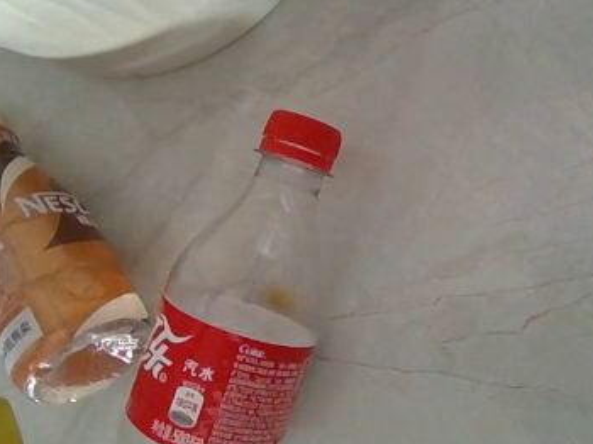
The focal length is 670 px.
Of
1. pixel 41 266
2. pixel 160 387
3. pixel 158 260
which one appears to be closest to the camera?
pixel 160 387

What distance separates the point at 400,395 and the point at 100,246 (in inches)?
5.36

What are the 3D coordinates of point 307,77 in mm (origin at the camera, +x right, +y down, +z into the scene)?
(5, -65, 297)

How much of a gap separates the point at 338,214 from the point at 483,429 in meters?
0.104

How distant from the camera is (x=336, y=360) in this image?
28.2 cm

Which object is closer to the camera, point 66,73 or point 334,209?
point 334,209

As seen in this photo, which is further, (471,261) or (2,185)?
(2,185)

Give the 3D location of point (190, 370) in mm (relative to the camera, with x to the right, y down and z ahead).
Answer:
(-36, 51, 235)

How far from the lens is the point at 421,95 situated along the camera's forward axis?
0.908 feet

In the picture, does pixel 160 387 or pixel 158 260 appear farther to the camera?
pixel 158 260

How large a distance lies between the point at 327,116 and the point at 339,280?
72 millimetres

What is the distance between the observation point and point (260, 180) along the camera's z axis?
0.257m

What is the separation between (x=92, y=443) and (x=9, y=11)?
0.197m

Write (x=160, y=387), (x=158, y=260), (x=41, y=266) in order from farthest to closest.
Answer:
(x=158, y=260) → (x=41, y=266) → (x=160, y=387)

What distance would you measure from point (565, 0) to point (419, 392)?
0.552ft

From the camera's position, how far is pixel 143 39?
0.279 meters

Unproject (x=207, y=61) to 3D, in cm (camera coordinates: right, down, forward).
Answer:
(-4.2, -7.6, 31.6)

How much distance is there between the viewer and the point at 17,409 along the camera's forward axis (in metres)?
0.340

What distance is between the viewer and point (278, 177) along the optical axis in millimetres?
254

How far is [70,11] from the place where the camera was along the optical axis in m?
0.242

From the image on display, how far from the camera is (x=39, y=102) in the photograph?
353mm

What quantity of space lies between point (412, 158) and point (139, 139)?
135 millimetres

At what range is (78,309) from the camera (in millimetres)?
257
